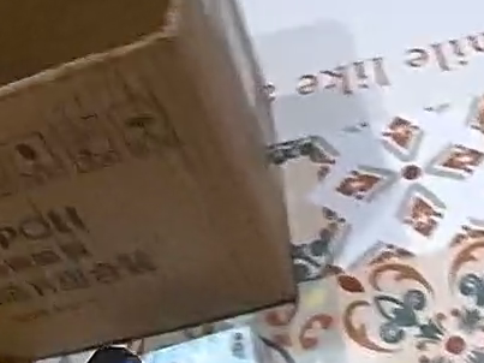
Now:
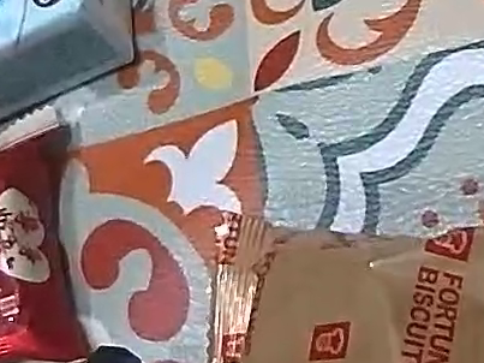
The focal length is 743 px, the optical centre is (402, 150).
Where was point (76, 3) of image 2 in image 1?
out of view
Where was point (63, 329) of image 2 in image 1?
out of view
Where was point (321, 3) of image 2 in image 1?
out of view
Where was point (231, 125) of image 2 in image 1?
out of view
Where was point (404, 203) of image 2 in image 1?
out of view
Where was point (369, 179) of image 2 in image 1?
out of view
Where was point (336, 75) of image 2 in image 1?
out of view
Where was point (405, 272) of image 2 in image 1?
out of view
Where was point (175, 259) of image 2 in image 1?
out of view
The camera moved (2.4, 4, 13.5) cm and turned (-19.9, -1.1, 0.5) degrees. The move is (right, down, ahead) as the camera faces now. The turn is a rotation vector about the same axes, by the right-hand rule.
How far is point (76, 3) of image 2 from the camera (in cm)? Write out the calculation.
Match in image 1: out of view, so can't triangulate
Estimated depth ≈ 14.2 cm
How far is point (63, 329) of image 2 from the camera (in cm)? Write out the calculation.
Match in image 1: out of view, so can't triangulate
Estimated depth ≈ 13.5 cm
